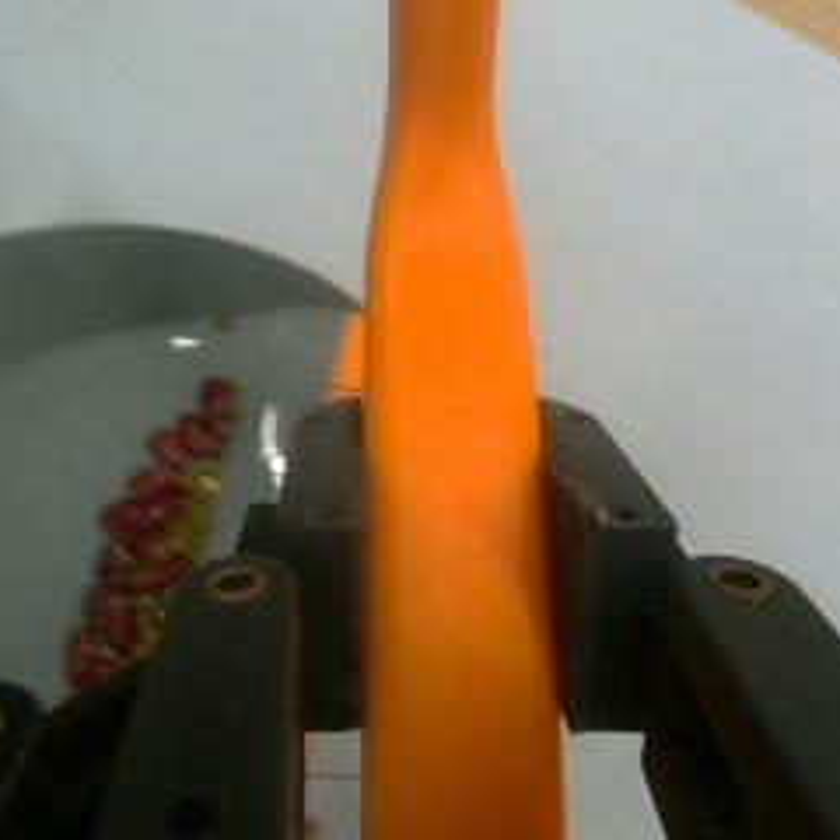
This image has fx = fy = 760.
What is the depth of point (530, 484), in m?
0.089
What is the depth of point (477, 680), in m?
0.081
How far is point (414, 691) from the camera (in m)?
0.080
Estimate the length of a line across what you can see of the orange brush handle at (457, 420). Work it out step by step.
Real span ~ 2.1 cm
Edge pixels: (365, 420), (537, 420)
Apparent span = 537 - 365 = 172 px
